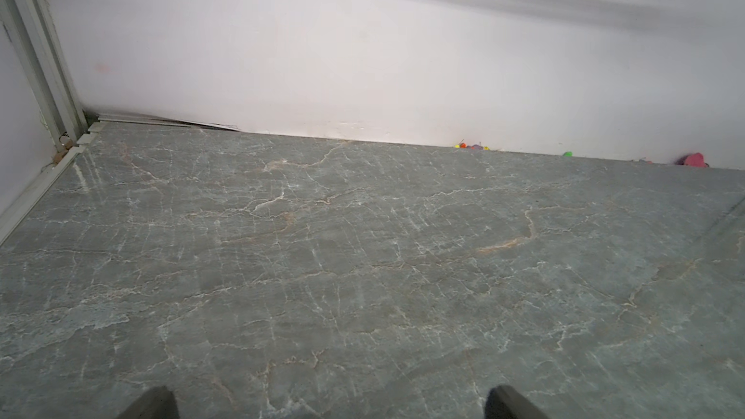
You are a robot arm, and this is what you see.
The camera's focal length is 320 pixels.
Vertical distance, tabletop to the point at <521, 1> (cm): 16.8
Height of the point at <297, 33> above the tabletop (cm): 10.7
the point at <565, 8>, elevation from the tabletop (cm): 16.8
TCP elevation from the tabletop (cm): 10.6
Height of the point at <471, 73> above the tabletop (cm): 8.6
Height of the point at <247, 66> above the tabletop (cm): 6.6
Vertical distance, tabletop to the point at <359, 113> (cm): 2.2
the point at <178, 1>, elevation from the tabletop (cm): 12.3
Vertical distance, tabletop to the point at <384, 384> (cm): 0.0
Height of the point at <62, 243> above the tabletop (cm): 0.0
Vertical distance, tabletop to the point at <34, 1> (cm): 10.9
